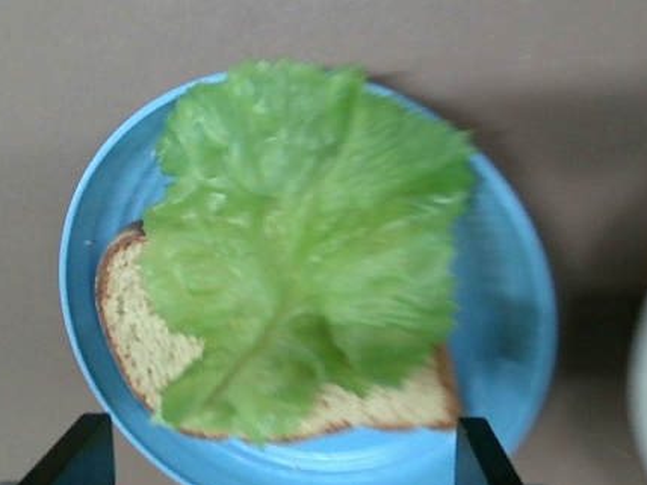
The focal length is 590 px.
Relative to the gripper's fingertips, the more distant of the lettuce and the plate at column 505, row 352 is the plate.
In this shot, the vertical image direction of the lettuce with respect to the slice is up.
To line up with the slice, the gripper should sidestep left.
